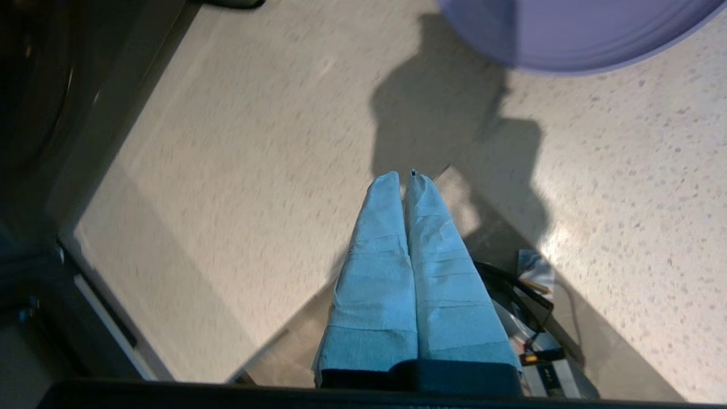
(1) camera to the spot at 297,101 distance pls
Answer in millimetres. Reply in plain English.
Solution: The spot at 297,101 is at a depth of 312 millimetres.
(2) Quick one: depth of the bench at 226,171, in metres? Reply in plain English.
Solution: The distance between the lens and the bench at 226,171 is 0.344 metres.
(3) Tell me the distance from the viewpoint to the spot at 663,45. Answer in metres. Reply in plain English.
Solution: The z-distance from the camera to the spot at 663,45 is 0.214 metres.
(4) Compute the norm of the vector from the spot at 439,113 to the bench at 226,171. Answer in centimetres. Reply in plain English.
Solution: distance from the spot at 439,113 to the bench at 226,171 is roughly 20.1 centimetres
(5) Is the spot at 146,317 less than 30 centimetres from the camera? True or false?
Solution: false
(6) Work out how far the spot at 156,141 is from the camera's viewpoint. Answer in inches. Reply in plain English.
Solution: The camera sees the spot at 156,141 at a depth of 14.4 inches.
